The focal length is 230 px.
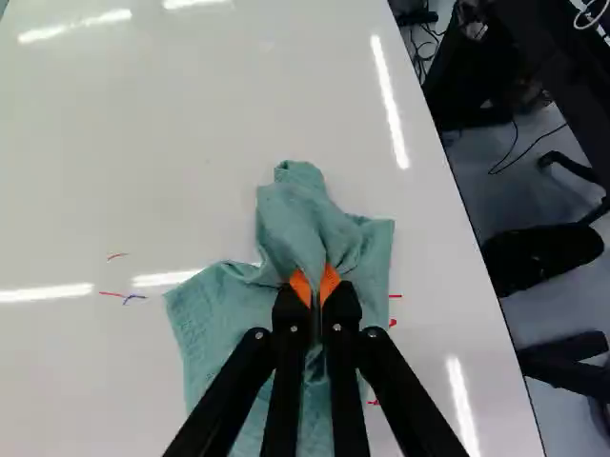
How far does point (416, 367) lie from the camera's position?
191mm

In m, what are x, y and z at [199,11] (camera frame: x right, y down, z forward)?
(-0.158, -0.311, 0.302)

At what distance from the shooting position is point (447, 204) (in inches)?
9.04

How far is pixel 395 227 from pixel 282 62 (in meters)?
0.244

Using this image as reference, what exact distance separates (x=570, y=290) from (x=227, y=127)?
144.5cm

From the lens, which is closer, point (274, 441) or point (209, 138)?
point (274, 441)

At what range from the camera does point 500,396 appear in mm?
185

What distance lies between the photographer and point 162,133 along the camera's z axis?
0.252 meters

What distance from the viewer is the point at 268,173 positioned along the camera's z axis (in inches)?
9.41

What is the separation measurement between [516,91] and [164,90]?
1.510 m

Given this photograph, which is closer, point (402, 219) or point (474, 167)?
point (402, 219)

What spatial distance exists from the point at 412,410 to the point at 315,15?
1.388 feet

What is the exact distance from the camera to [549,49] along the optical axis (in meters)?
0.445

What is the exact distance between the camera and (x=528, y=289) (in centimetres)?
95.3

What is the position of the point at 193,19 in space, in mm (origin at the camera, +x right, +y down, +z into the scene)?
(-164, -296, 298)

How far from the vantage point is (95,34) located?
0.294m

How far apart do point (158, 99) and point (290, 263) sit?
25.9cm

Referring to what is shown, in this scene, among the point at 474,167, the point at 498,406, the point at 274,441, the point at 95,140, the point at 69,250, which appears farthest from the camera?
the point at 474,167

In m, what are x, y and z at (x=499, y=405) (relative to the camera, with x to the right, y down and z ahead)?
(0.153, 0.139, 0.183)

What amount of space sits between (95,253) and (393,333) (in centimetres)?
29.2

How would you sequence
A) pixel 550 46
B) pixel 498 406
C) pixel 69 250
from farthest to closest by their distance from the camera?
pixel 550 46
pixel 69 250
pixel 498 406

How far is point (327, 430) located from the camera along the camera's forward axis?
0.169m

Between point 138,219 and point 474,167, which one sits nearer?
point 138,219
